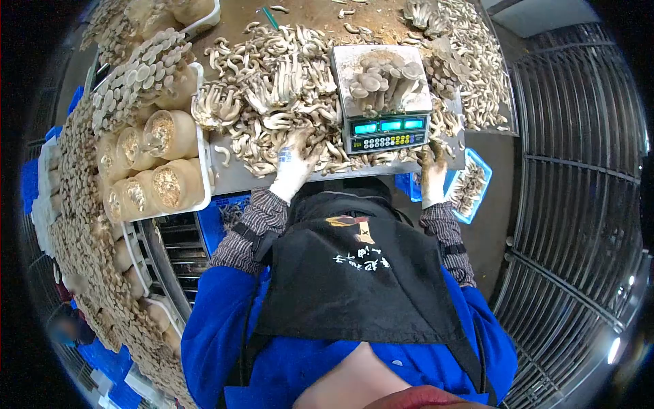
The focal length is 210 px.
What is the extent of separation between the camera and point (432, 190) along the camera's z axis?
17.52 inches

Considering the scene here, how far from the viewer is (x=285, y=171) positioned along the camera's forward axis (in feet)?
1.400

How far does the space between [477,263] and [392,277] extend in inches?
101.18

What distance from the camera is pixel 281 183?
1.421 feet

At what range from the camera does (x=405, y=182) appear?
1.344 meters

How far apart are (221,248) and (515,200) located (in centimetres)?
230.8

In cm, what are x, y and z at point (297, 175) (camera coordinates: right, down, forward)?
(-8.6, -6.1, 42.7)

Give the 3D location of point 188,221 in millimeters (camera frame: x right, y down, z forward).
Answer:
(-908, 105, 1017)

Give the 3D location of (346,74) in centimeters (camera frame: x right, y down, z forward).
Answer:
(1.8, -32.1, 44.6)

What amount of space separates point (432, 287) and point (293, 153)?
1.146ft

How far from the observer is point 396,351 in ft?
0.527

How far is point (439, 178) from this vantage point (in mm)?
448

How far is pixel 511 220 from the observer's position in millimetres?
1591

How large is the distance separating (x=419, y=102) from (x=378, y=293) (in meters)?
0.500

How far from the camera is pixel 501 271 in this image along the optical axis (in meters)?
1.704

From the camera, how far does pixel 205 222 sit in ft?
3.411
